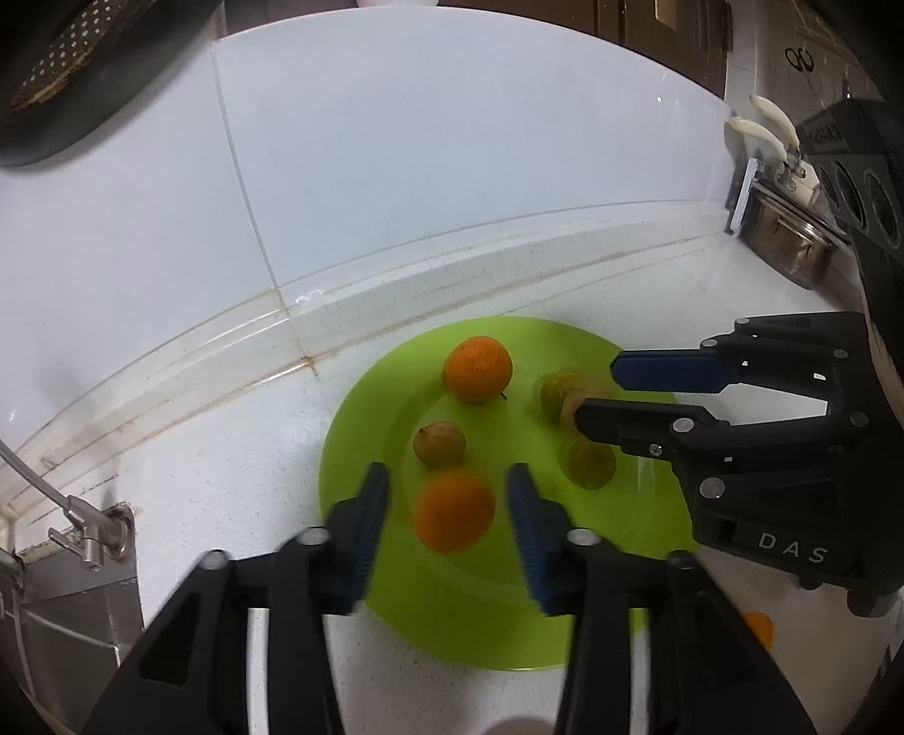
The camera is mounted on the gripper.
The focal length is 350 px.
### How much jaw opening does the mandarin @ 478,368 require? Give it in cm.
The width of the mandarin @ 478,368 is 4 cm.

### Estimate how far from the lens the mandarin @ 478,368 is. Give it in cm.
The range from the camera to the mandarin @ 478,368 is 20 cm.

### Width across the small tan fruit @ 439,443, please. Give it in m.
The small tan fruit @ 439,443 is roughly 0.03 m across.

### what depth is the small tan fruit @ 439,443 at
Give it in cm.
Relative to the camera, the small tan fruit @ 439,443 sits at a depth of 18 cm.

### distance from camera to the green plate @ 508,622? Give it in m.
The z-distance from the camera to the green plate @ 508,622 is 0.12 m.

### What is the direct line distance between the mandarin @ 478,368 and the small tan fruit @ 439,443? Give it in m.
The small tan fruit @ 439,443 lies at a distance from the mandarin @ 478,368 of about 0.05 m.

